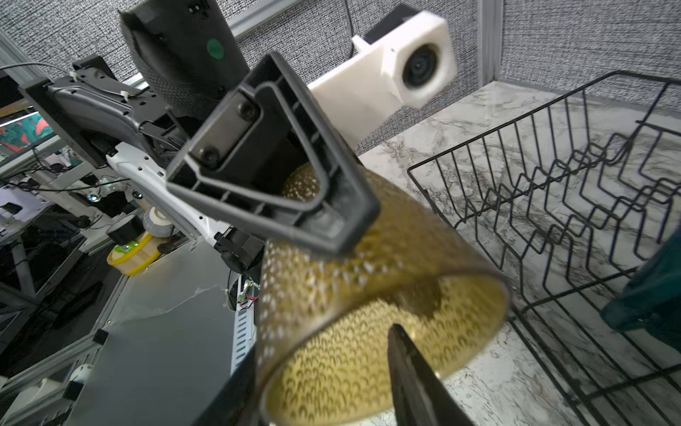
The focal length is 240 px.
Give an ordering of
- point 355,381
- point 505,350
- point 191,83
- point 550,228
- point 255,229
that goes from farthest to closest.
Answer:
point 550,228, point 505,350, point 191,83, point 355,381, point 255,229

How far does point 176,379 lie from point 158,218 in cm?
46.4

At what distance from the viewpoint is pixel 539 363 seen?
0.845 feet

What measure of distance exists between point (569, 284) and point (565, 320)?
0.047 m

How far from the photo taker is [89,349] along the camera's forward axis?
1.860 feet

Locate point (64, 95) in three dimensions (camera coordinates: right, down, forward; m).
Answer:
(-0.308, -0.118, 0.274)

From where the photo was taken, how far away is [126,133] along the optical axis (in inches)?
10.29

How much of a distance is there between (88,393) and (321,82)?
0.735 meters

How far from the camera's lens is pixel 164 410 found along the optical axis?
0.393 m

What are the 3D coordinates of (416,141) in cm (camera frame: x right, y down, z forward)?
(22.9, -15.8, 63.8)

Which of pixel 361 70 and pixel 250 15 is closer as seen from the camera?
pixel 361 70

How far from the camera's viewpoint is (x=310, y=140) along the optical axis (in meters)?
0.074

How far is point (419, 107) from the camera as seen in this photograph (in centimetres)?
14.1

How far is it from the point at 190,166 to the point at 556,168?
0.555 m

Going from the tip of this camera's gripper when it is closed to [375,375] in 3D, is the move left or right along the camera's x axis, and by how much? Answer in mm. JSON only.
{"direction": "right", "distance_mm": 23}

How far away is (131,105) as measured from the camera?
0.865 feet

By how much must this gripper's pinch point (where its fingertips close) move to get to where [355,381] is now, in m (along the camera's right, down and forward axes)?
(0.013, 0.028, 0.019)

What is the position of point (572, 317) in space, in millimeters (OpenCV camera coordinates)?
(274, 120, 269)

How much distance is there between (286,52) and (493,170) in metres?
0.534

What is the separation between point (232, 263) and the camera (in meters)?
0.409

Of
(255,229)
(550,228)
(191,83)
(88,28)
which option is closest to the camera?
(255,229)

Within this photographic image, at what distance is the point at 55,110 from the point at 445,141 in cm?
68.6

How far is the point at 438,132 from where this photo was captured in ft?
2.047

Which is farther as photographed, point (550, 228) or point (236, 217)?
point (550, 228)

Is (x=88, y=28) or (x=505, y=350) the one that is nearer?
(x=505, y=350)

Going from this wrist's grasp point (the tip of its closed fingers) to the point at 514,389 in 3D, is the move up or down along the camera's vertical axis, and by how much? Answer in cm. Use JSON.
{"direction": "down", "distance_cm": 13.4}

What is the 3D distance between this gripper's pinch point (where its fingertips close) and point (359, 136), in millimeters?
107
